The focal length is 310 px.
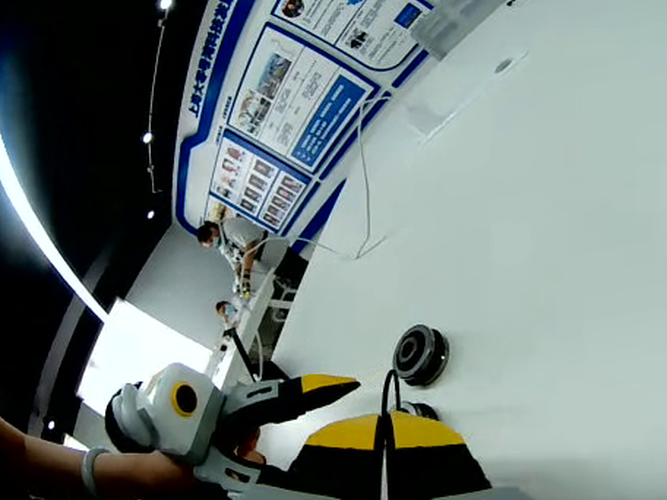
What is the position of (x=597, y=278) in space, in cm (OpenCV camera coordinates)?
(13.0, 1.3, 11.3)

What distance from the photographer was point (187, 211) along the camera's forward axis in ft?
13.930

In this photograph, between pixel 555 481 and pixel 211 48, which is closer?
pixel 555 481

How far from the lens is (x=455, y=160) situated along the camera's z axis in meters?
0.351

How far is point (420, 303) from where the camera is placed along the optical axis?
26.0cm

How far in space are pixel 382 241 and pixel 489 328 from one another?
0.269 m

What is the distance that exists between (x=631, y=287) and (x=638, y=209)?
0.046 m

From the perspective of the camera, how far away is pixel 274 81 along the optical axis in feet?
7.537

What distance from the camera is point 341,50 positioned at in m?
1.935

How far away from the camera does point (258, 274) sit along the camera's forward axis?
96.74 inches

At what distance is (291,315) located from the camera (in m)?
0.744

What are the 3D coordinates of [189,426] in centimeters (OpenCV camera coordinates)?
(-11.6, 12.9, 19.1)

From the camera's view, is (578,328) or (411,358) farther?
(411,358)

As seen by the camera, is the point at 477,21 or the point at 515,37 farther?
the point at 477,21

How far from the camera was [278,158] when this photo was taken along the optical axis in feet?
9.791

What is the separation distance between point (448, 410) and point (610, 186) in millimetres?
172

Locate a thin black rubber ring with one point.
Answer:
(389, 394)

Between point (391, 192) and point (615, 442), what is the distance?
487 mm
